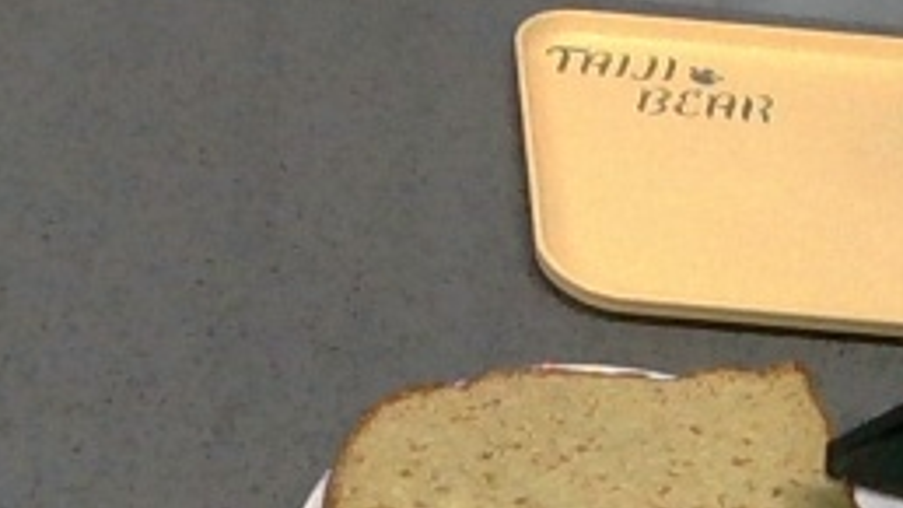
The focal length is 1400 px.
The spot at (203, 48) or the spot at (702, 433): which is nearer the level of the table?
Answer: spot at (203, 48)
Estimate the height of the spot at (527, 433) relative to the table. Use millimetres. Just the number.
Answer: 66
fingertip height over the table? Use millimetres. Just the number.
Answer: 266
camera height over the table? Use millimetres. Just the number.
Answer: 339
